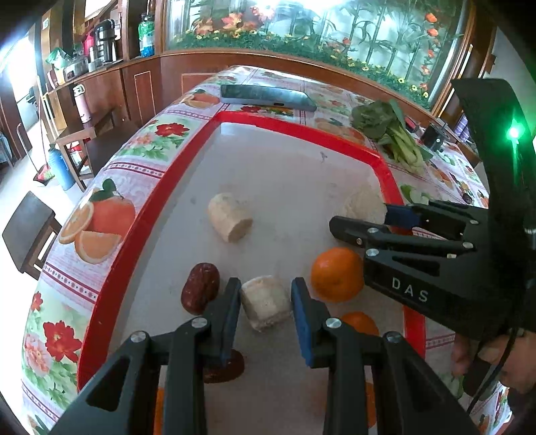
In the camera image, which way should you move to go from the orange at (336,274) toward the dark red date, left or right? Left.
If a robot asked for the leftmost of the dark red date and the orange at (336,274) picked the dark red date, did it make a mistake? No.
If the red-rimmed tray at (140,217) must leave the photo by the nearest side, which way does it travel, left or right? Left.
